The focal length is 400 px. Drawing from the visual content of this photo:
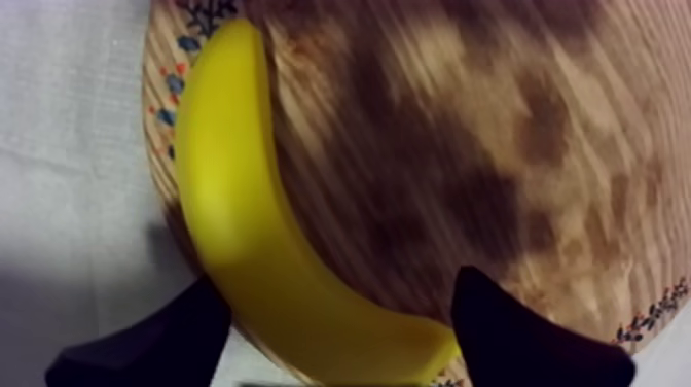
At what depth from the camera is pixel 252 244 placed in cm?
10.5

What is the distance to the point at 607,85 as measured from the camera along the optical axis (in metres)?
0.133

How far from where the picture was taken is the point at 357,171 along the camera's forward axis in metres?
0.135

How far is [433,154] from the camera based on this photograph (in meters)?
0.136

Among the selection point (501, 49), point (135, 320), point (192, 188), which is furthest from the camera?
point (135, 320)

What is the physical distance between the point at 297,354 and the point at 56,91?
0.419ft

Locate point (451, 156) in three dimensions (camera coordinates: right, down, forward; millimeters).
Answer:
(33, -13, 137)

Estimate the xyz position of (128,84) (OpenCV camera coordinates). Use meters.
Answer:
(-0.078, -0.038, 0.117)

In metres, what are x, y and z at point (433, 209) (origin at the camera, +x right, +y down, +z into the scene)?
(0.028, 0.005, 0.143)

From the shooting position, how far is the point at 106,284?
14.1 centimetres

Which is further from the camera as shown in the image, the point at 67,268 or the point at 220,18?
the point at 67,268

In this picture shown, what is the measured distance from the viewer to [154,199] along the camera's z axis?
0.430 ft

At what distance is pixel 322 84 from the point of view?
124 millimetres

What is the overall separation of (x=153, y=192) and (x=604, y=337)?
0.715 ft

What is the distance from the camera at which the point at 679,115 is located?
13.9cm

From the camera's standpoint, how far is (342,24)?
118 millimetres

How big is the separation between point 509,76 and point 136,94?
13.0cm

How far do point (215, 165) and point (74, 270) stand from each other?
0.325ft

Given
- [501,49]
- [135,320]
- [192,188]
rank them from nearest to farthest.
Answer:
[192,188] → [501,49] → [135,320]

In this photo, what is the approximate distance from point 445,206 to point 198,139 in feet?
0.288

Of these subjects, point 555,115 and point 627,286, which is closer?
point 555,115

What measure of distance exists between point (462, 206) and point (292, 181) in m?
0.062

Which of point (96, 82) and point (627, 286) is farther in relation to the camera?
point (627, 286)
